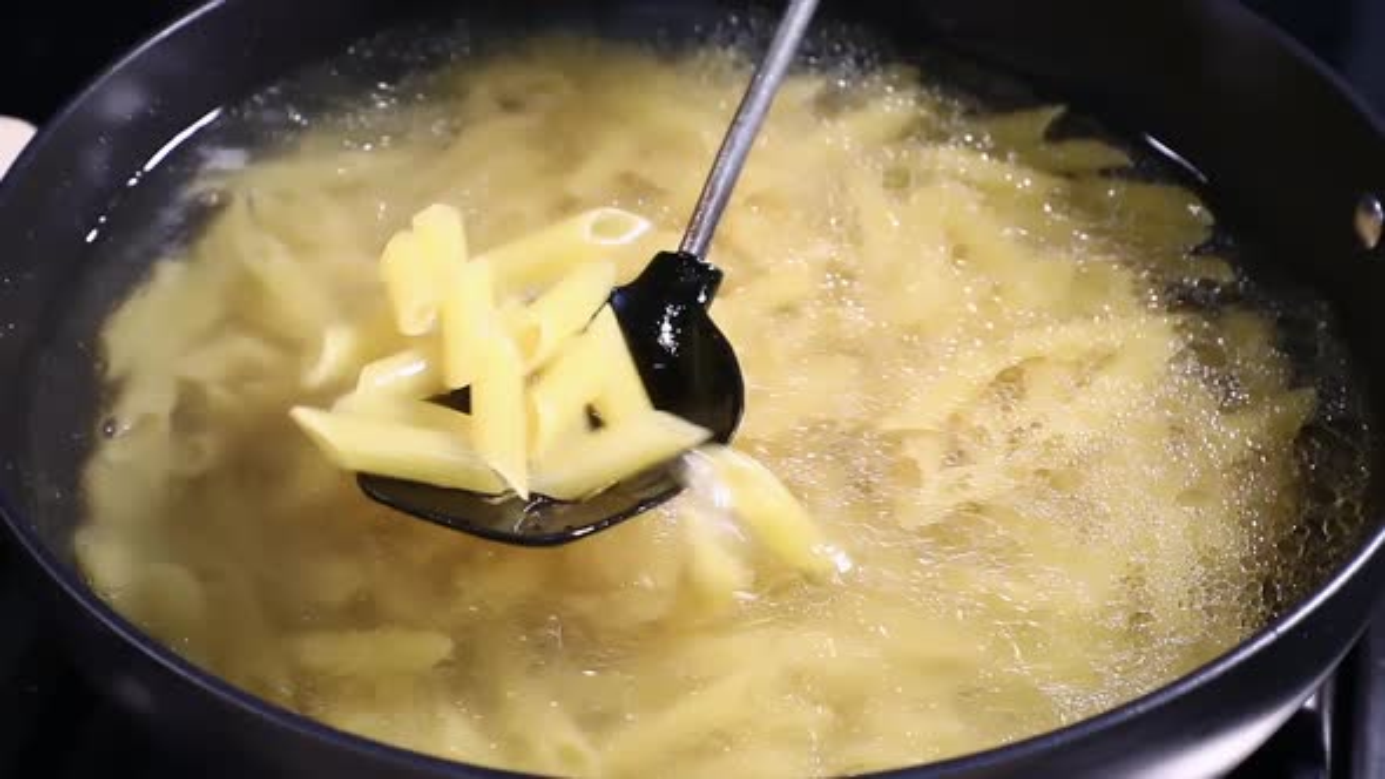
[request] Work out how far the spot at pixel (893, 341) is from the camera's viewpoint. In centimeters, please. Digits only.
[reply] 60.3
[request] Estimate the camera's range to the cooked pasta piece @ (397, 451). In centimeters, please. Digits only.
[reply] 54.5
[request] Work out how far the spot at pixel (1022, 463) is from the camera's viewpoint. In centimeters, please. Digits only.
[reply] 57.2
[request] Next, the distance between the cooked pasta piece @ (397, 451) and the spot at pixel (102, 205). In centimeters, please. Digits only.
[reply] 13.4
